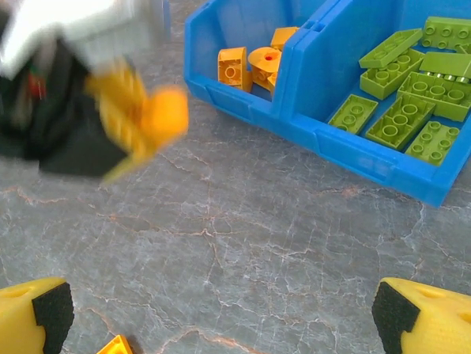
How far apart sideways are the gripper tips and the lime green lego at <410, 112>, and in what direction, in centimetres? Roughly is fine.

right by 19 centimetres

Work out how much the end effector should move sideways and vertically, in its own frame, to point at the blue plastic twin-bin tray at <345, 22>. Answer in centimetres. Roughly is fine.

right by 12 centimetres, up by 8 centimetres

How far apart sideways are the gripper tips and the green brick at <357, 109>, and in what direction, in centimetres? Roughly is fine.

right by 15 centimetres

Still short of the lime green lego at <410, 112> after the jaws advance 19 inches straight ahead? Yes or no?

no

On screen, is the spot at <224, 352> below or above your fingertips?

below

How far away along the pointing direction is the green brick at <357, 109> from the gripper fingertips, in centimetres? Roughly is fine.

26 centimetres

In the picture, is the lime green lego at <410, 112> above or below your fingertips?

above

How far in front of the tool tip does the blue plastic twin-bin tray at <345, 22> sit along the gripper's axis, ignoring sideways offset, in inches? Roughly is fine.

10 inches

